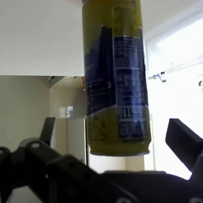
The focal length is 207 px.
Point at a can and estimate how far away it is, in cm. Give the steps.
Pixel: (116, 79)
Edges: (84, 79), (145, 76)
Apparent size = √((145 - 84)² + (79 - 76)²) = 61 px
Actual size ≈ 5.3 cm
Depth = focal length × actual size / apparent size = 207 × 5.3 / 61 = 18.0 cm
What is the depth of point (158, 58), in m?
0.405
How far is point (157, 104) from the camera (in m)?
1.741
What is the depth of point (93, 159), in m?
1.898
